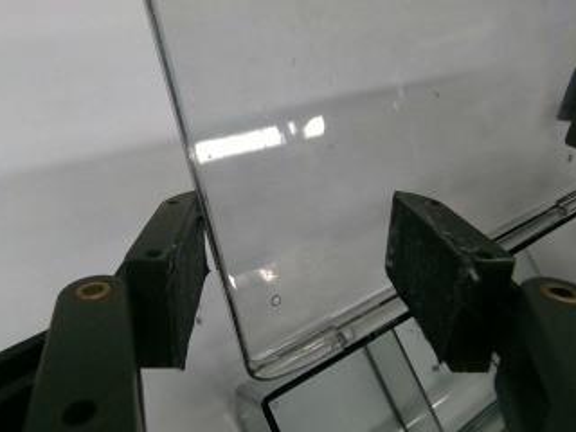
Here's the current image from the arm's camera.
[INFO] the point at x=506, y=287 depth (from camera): 3 inches
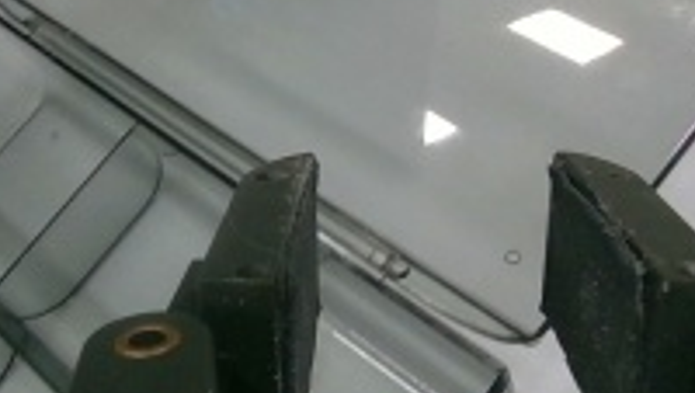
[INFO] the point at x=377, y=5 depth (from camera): 9 inches
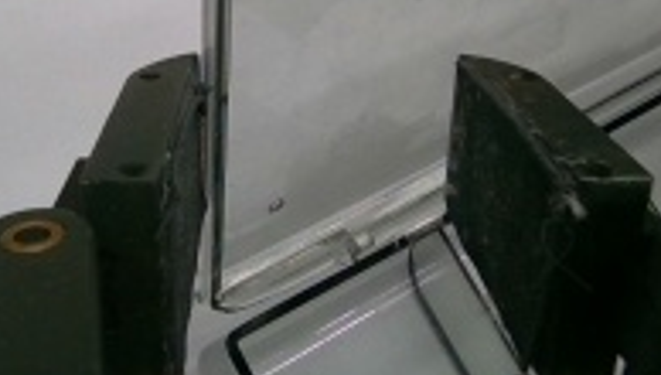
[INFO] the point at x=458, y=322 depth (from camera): 8 inches
